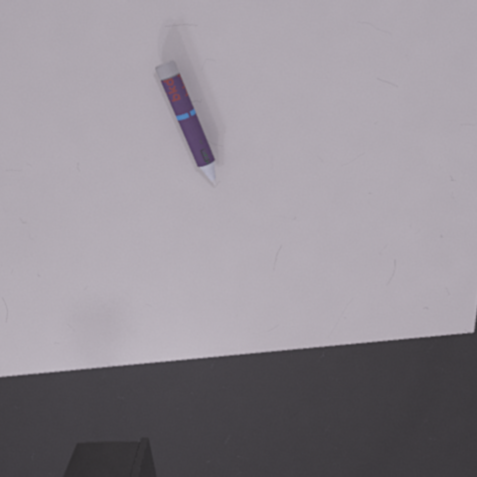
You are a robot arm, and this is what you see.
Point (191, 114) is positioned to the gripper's left.
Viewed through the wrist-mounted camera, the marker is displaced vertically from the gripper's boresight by 0.8 centimetres up.
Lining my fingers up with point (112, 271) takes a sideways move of 15.7 centimetres left.
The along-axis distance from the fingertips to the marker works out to 28.0 centimetres.
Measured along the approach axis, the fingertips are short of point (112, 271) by 29.2 centimetres.
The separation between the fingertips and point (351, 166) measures 30.6 centimetres.
